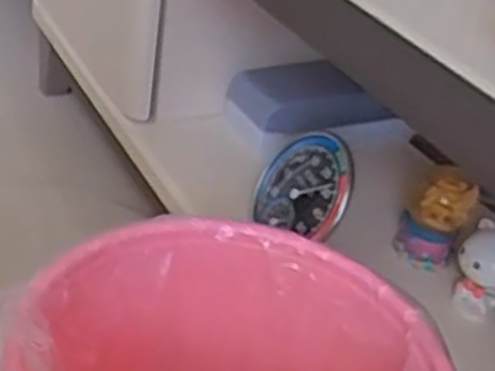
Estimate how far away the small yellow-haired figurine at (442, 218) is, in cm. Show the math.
Edge pixels: (459, 170), (410, 264)
True size ≈ 10.1 cm
Size in pixels = sqrt((459 - 410)^2 + (264 - 170)^2) = 106 px
Focal length ≈ 830 px
Depth = focal length * true size / size in pixels = 830 * 10.1 / 106 = 79.1 cm
